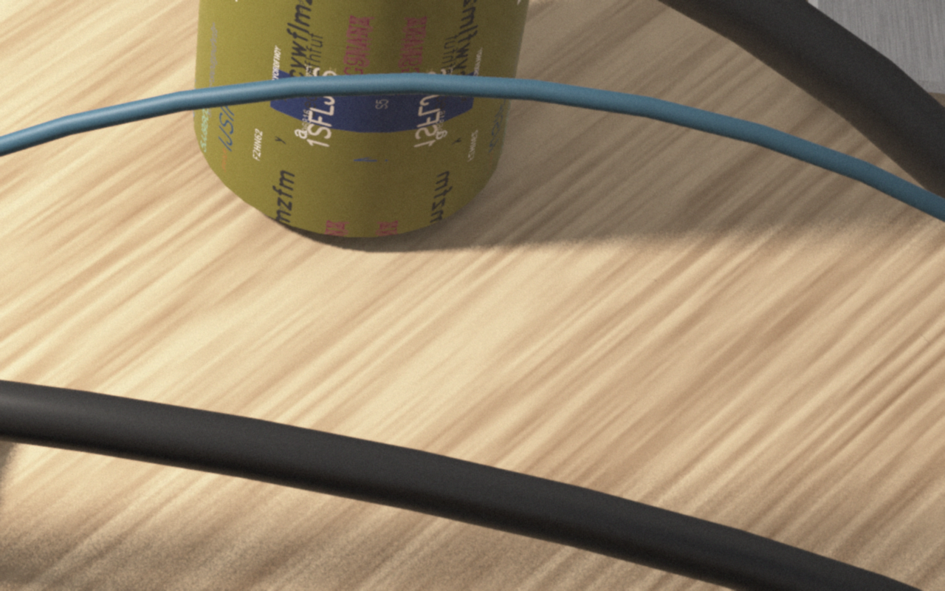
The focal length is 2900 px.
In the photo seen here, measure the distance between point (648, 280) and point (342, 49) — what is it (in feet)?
0.341

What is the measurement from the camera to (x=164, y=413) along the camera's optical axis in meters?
0.419

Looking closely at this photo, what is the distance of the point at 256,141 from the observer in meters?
0.670

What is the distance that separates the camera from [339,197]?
26.53 inches

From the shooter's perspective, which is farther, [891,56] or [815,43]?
[891,56]

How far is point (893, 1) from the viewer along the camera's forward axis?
2.460 ft

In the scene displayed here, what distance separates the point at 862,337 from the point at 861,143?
6.4 cm

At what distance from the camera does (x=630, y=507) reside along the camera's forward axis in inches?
16.67

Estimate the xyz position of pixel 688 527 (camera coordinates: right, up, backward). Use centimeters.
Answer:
(3.2, -3.4, -42.5)

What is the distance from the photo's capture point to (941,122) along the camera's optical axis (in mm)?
528

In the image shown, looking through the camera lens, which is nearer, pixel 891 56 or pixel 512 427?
pixel 512 427

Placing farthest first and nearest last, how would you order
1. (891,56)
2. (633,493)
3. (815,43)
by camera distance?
(891,56)
(633,493)
(815,43)

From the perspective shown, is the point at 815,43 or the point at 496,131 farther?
the point at 496,131

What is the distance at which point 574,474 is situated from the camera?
65.4cm

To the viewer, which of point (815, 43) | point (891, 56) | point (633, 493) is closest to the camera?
point (815, 43)

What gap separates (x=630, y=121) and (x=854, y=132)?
5.7cm

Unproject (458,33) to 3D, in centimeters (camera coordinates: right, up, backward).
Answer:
(-0.3, 5.8, -64.1)

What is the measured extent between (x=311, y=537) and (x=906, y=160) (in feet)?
0.568

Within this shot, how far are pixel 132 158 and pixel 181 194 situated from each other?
1.6cm

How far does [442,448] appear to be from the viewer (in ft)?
2.147

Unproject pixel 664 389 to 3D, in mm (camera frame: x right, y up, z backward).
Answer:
(45, -22, -673)

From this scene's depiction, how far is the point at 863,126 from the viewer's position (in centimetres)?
52.8
